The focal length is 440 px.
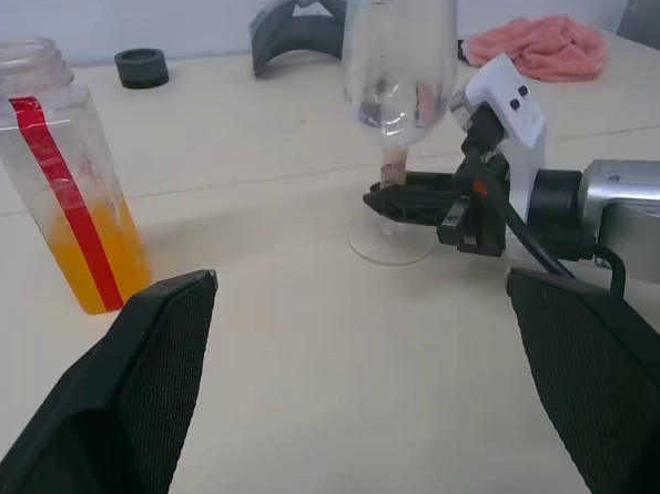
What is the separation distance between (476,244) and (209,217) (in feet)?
0.690

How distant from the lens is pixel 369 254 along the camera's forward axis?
0.321 m

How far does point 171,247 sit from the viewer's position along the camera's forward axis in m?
0.329

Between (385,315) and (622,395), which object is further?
(385,315)

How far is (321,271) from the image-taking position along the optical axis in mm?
308

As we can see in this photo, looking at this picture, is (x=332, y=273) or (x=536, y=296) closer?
(x=536, y=296)

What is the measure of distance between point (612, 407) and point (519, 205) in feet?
0.626

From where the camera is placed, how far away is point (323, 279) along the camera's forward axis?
30.2 centimetres

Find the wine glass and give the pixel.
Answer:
(398, 55)

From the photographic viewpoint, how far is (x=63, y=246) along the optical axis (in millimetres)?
247

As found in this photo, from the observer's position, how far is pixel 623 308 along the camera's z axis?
0.241 feet

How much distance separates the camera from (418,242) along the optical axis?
331mm

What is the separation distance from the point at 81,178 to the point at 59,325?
10.3 cm

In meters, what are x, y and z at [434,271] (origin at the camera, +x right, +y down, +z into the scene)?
(0.072, 0.017, 0.306)

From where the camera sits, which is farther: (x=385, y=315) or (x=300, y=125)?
(x=300, y=125)

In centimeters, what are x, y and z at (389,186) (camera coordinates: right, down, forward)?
(4.0, -4.1, 29.6)

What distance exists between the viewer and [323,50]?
0.646 metres

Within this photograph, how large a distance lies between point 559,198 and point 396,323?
0.116 m
